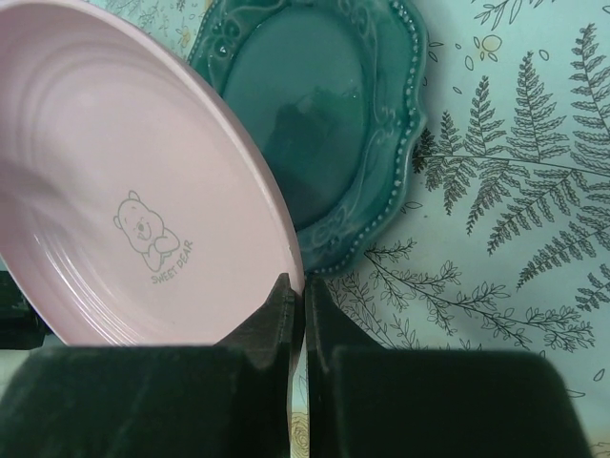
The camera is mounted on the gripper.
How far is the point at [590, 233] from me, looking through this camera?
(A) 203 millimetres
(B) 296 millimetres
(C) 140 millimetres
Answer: C
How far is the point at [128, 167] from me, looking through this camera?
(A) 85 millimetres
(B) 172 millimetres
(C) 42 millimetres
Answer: B
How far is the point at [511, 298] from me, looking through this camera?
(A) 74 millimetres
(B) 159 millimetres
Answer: B
